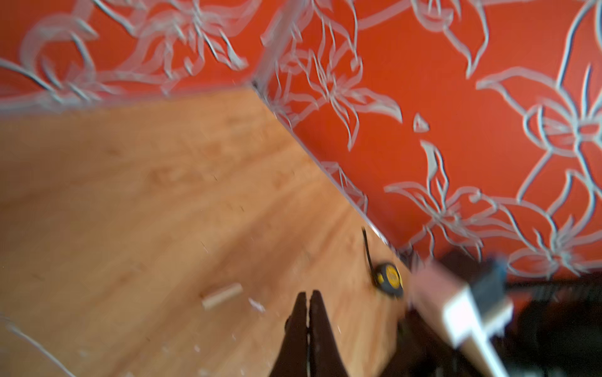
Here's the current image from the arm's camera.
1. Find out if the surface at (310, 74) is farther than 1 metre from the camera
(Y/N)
N
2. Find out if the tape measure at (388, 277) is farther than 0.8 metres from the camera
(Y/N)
N
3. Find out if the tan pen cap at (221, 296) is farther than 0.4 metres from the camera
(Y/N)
N
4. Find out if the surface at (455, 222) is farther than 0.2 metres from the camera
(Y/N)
Y
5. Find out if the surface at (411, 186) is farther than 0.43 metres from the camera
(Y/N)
Y
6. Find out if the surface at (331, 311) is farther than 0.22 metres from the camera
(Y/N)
Y
